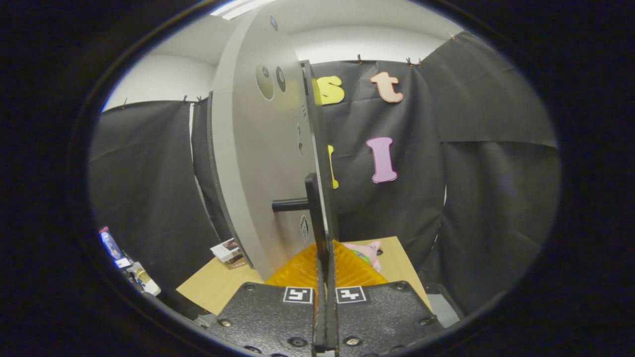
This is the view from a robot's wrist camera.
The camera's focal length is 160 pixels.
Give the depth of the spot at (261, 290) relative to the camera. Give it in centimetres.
5.8 centimetres

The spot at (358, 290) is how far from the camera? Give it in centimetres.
5.9 centimetres

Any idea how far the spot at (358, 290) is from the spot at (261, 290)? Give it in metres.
0.046 metres

